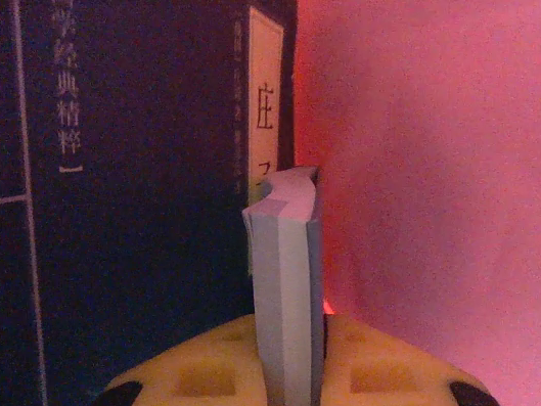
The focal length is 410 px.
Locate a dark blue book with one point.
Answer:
(109, 198)

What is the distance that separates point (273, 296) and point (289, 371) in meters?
0.013

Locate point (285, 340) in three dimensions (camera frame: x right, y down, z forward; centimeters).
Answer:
(0.3, 2.3, 6.7)

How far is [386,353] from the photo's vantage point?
7.3 cm

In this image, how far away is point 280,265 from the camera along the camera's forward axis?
6.8cm

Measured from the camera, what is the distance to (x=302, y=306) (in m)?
0.068

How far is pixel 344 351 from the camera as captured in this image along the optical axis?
75mm

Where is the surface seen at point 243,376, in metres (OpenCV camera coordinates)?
(-0.004, 0.029, 0.067)

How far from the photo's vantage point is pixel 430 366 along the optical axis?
6.9 centimetres

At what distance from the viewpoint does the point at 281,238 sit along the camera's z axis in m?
0.067

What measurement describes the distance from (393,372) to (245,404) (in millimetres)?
28

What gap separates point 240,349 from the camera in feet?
0.246

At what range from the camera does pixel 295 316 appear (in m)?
0.068

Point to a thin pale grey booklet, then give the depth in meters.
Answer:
[286, 270], 0.068 meters

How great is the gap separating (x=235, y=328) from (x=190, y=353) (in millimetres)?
12
